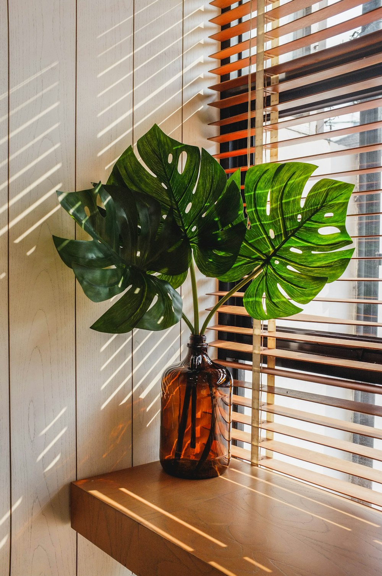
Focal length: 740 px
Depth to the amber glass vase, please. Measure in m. approx. 1.46 m
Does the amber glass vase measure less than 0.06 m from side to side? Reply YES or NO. NO
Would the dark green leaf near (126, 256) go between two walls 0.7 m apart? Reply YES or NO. YES
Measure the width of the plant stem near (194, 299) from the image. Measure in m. approx. 0.01 m
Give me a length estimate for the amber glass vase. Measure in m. approx. 0.28 m
